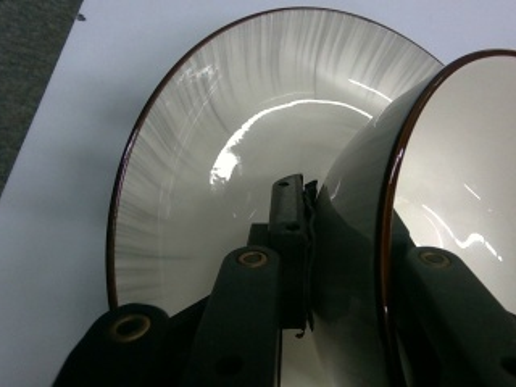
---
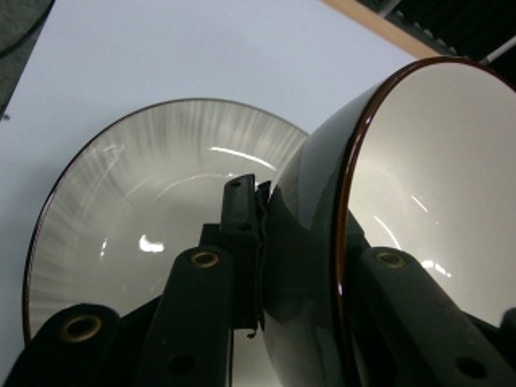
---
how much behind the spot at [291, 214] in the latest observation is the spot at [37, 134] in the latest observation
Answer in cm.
6.5 cm
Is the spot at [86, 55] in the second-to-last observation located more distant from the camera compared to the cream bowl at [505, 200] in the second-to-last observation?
no
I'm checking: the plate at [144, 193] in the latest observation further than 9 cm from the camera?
yes
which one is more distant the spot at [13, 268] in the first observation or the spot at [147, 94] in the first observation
the spot at [147, 94] in the first observation
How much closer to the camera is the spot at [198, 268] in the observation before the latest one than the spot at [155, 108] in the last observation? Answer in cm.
4.2 cm
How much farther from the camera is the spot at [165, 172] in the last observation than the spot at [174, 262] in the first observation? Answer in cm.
6.4 cm
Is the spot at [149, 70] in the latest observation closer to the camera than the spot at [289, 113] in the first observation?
no
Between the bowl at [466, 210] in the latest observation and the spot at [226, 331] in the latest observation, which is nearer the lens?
the spot at [226, 331] in the latest observation
